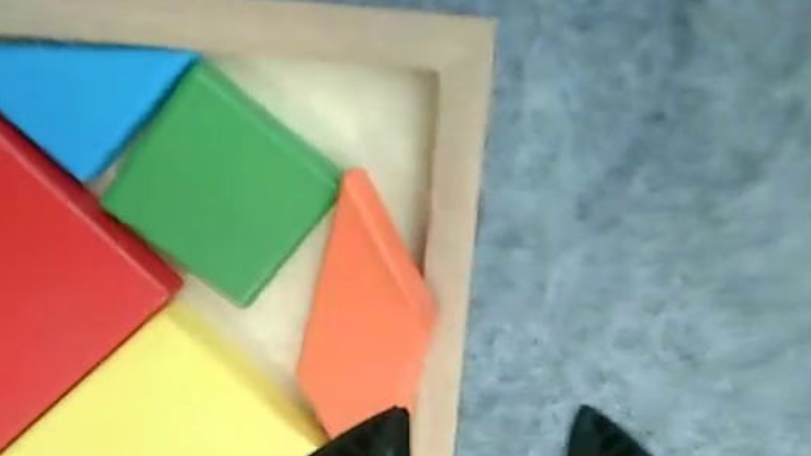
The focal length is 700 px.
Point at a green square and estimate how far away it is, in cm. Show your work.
Position in the image: (220, 182)
Edge pixels: (145, 125), (296, 248)
Span in pixels = sqrt((296 - 145)^2 + (248 - 125)^2) = 195 px
Real span: about 3.6 cm
Depth = focal length * real span / span in pixels = 700 * 3.6 / 195 = 12.9 cm
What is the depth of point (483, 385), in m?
0.163
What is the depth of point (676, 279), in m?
0.152
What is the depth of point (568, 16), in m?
0.132
